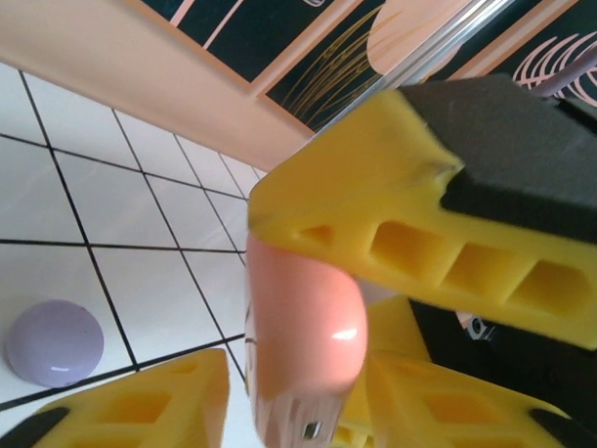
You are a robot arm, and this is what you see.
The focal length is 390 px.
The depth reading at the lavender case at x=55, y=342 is 20.5 centimeters.
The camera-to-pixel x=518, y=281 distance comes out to 6.1 centimeters.
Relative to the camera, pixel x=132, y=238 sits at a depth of 33.4 centimeters.
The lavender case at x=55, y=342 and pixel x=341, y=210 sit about 21.0 centimeters from each other.
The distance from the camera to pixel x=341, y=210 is 6.2 centimeters.
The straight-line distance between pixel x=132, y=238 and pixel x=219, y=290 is 10.0 centimeters.
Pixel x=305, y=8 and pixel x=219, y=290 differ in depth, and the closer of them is pixel x=219, y=290.
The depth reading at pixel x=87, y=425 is 6.0 centimeters.
